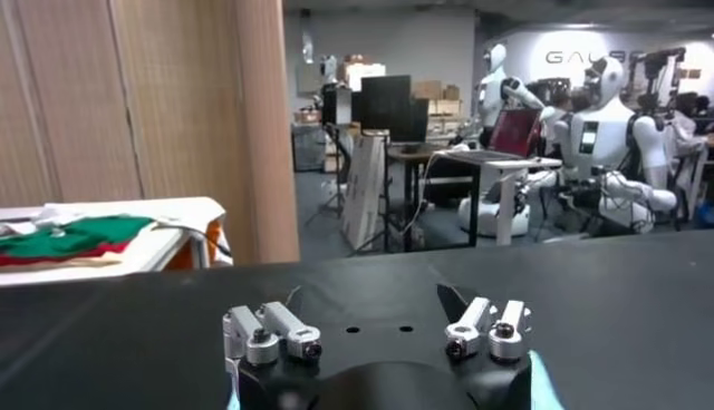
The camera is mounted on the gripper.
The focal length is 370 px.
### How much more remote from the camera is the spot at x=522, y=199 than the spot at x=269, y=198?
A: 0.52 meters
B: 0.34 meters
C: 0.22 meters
B

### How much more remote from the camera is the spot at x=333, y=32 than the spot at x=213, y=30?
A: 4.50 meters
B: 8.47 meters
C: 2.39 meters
A

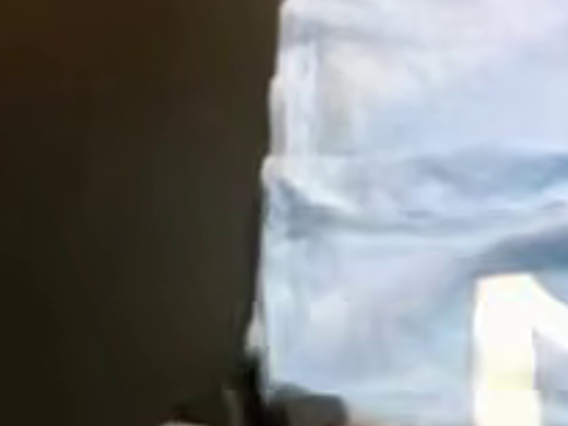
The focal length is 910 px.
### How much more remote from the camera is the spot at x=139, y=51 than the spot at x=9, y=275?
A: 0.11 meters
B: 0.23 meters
A

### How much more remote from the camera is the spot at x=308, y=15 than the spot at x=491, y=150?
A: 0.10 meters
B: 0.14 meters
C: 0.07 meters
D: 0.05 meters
A

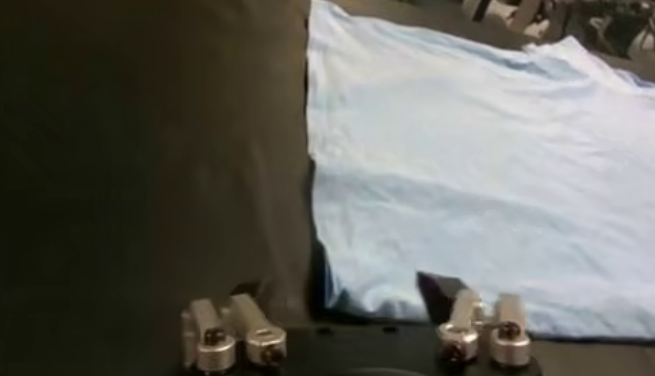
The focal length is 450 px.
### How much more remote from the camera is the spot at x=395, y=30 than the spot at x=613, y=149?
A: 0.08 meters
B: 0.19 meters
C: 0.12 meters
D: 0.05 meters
A

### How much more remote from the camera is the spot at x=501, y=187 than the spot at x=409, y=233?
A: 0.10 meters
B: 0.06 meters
B

